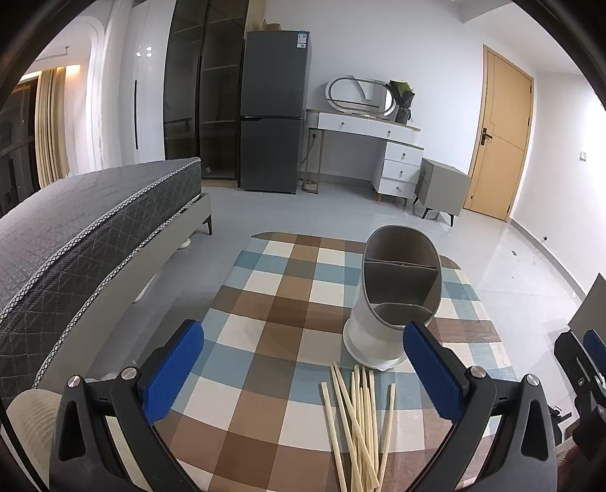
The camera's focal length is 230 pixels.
Prompt: If I'm looking through this camera, how far away is the point at x=185, y=369? Don't use digits.
Response: Eighty-one millimetres.

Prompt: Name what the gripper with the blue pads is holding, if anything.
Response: nothing

Prompt: Depth to the fridge located at x=273, y=114, please. Don't use digits.
Response: One thousand five hundred twenty-eight millimetres.

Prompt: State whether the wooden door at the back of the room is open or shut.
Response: shut

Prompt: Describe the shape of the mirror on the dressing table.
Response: oval

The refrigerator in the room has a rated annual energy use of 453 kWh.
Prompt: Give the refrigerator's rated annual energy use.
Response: 453 kWh

Prompt: For this image, determine the depth of the checked tablecloth located at x=280, y=303. Don't use digits.
Response: Four hundred thirteen millimetres.

